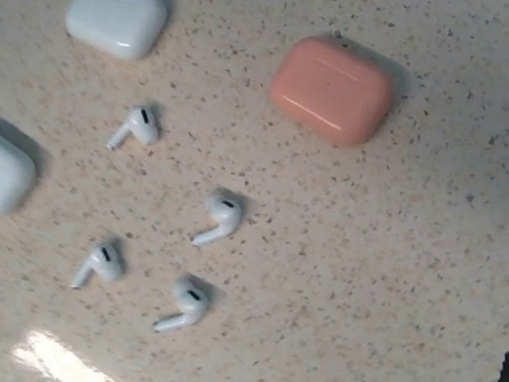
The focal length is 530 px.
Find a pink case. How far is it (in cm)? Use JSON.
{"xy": [326, 87], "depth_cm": 26.3}
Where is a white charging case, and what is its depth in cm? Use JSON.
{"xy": [115, 14], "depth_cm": 30.2}
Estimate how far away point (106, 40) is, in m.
0.303
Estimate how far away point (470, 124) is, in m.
0.263
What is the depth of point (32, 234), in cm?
31.1
